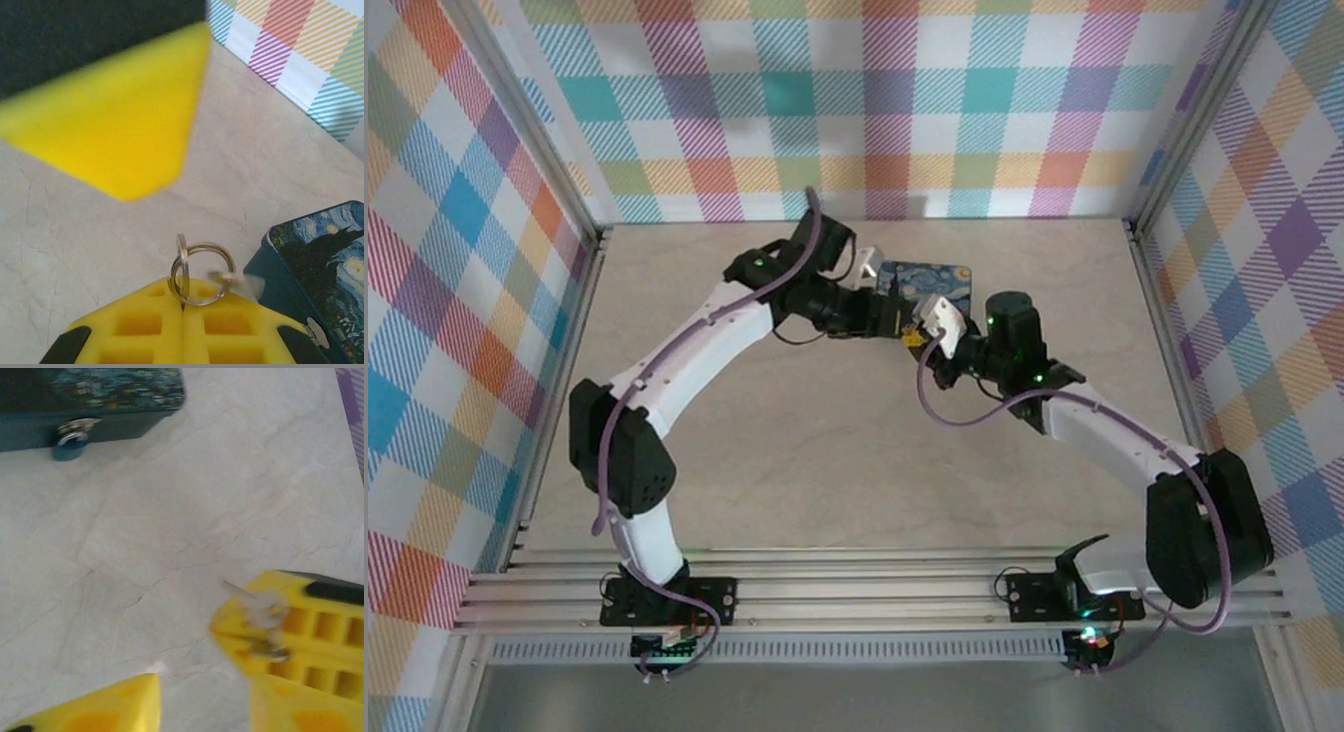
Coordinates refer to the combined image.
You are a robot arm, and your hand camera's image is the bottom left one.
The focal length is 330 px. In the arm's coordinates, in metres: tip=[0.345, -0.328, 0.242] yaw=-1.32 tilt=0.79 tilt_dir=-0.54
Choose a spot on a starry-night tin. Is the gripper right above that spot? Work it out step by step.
Starry-night tin: pixel (42, 393)
Where the gripper would land: (49, 625)
Offset right in the picture ≈ -0.024 m
Offset up in the picture ≈ 0.153 m
Picture right, in the arm's axes = (cos(yaw), sin(yaw)) = (cos(-1.32), sin(-1.32)) = (0.248, -0.969)
Picture up, in the arm's axes = (-sin(yaw), cos(yaw)) = (0.969, 0.248)
Move = offset right * picture right + offset up * picture up = -0.024 * (0.248, -0.969) + 0.153 * (0.969, 0.248) = (0.142, 0.061) m
Goal = tip + move = (0.345, -0.328) + (0.142, 0.061) = (0.487, -0.267) m
Distance to move = sqrt(0.142^2 + 0.061^2) = 0.155 m
Lined up (within 0.02 m)? 0.155 >= 0.02, so no
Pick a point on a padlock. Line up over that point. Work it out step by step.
Padlock: pixel (69, 439)
Where the gripper would land: (49, 625)
Offset right in the picture ≈ 0.004 m
Offset up in the picture ≈ 0.147 m
Picture right, in the arm's axes = (cos(yaw), sin(yaw)) = (cos(-1.32), sin(-1.32)) = (0.248, -0.969)
Picture up, in the arm's axes = (-sin(yaw), cos(yaw)) = (0.969, 0.248)
Move = offset right * picture right + offset up * picture up = 0.004 * (0.248, -0.969) + 0.147 * (0.969, 0.248) = (0.143, 0.033) m
Goal = tip + move = (0.345, -0.328) + (0.143, 0.033) = (0.488, -0.295) m
Distance to move = sqrt(0.143^2 + 0.033^2) = 0.147 m
Lined up to begin with (within 0.02 m)? 0.147 >= 0.02, so no
